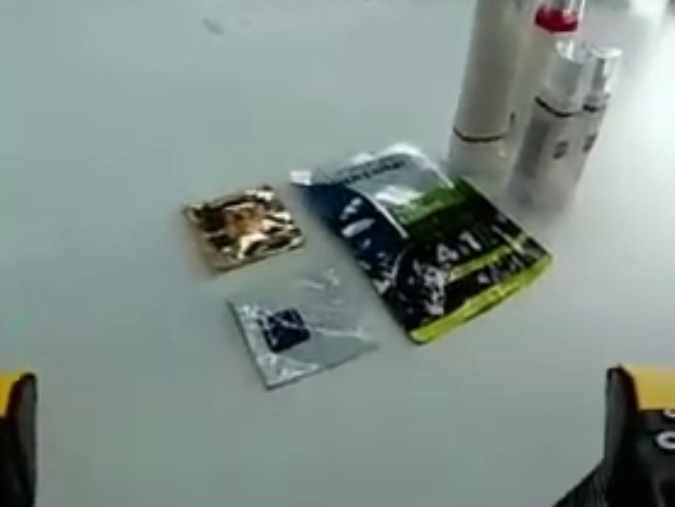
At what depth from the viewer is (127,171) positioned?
1.195 ft

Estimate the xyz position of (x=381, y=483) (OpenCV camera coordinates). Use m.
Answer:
(0.021, 0.109, 0.224)

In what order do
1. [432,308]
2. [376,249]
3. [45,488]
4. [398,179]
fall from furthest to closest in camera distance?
[398,179], [376,249], [432,308], [45,488]

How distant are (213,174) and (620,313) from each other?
30.4 cm

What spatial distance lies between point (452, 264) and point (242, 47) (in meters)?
0.360

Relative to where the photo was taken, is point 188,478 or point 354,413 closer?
point 188,478

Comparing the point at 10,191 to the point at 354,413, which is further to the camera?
the point at 10,191

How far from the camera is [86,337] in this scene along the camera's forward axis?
260 mm

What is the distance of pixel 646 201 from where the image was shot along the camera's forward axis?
1.277 feet

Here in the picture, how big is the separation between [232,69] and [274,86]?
0.057 metres

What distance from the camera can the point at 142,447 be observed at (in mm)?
223

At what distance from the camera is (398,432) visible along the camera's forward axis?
24.4 cm

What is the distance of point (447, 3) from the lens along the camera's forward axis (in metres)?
0.701

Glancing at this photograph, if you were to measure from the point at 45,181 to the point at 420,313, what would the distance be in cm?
28.6

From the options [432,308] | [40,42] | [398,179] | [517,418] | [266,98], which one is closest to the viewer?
[517,418]

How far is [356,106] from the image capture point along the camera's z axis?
45.6 centimetres

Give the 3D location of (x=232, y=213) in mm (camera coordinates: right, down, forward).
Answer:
(-70, -26, 342)

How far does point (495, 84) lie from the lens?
33.7cm

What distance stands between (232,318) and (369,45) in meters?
0.403

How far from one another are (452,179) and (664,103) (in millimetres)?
378

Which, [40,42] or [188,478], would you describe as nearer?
[188,478]

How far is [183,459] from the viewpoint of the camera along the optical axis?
22.3 centimetres

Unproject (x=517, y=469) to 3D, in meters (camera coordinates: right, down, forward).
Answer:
(0.089, 0.111, 0.231)
